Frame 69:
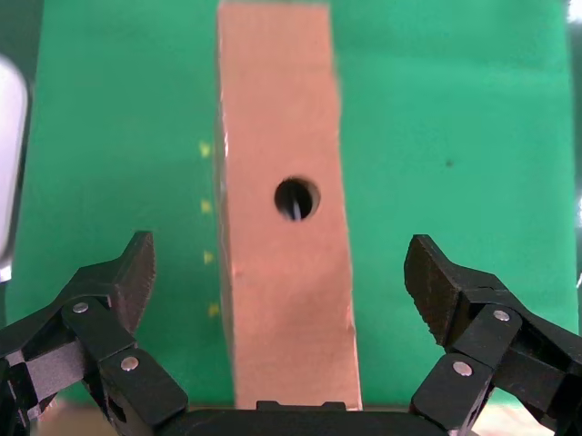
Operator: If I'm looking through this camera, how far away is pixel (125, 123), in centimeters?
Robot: Approximately 41 cm
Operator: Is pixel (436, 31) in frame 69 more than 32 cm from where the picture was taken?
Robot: Yes
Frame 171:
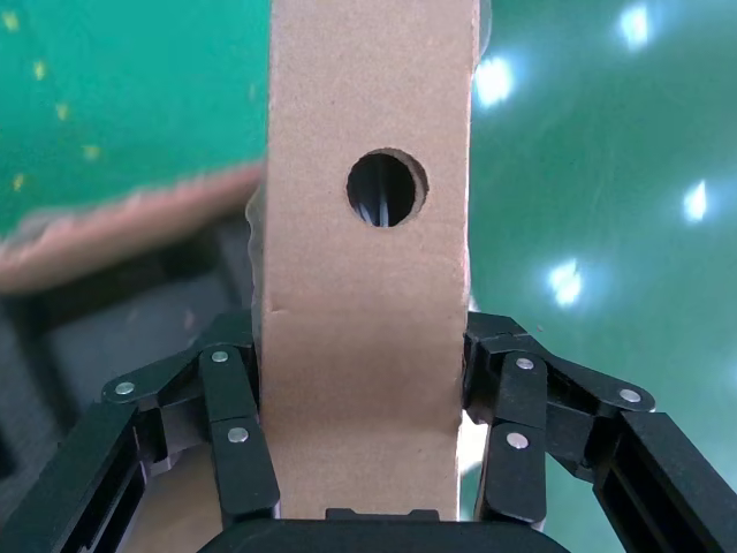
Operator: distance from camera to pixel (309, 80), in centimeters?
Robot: Approximately 11 cm
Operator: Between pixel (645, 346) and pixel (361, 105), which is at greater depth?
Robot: Pixel (645, 346)
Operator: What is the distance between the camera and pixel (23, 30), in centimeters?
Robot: Approximately 50 cm
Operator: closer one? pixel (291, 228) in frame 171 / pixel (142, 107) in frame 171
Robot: Pixel (291, 228) in frame 171
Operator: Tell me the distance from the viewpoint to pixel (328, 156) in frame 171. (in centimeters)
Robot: Approximately 12 cm
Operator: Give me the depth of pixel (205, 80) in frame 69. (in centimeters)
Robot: Approximately 42 cm
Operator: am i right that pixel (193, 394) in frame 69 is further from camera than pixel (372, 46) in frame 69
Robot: No
